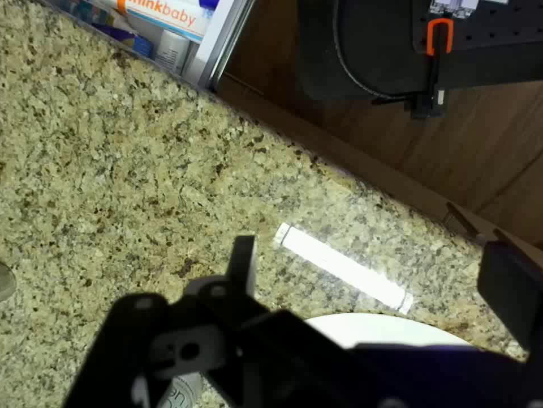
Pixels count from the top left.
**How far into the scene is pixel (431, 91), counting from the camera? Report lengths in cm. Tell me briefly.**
Looking through the camera, pixel (431, 91) is about 50.1 cm away.

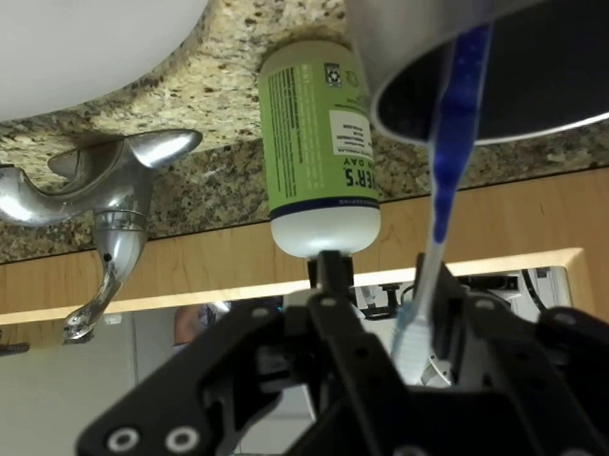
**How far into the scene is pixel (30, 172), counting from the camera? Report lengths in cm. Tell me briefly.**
Looking through the camera, pixel (30, 172) is about 47.6 cm away.

